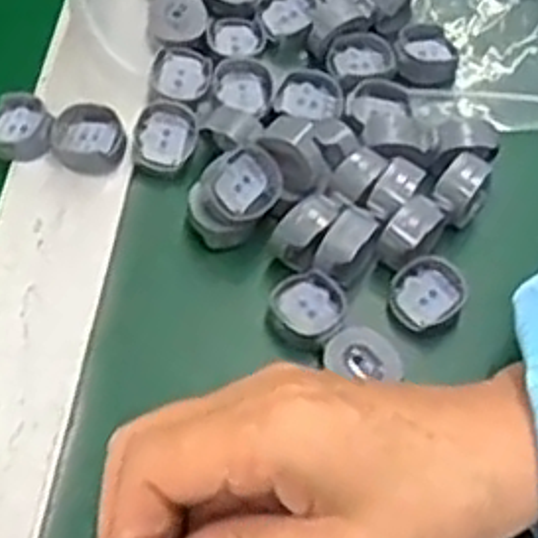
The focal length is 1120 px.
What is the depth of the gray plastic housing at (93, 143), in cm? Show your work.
Edges: (50, 140), (127, 140)
Real size ≈ 3.2 cm
Size in pixels = 127 − 50 = 77 px
Depth = focal length × real size ÷ size in pixels = 1120 × 3.2 ÷ 77 = 46.5 cm
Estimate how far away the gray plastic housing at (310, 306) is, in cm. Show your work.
Edges: (266, 310), (345, 310)
Real size ≈ 3.0 cm
Size in pixels = 345 − 266 = 79 px
Depth = focal length × real size ÷ size in pixels = 1120 × 3.0 ÷ 79 = 42.5 cm
